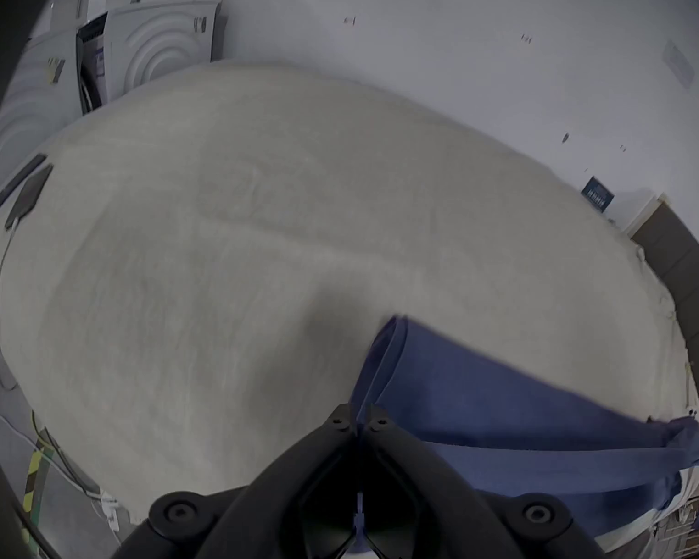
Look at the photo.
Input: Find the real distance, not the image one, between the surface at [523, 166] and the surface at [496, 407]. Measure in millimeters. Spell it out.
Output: Seven hundred eighty-six millimetres.
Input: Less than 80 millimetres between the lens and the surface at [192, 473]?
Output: No.
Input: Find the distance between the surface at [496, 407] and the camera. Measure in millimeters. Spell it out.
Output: One hundred seventy millimetres.
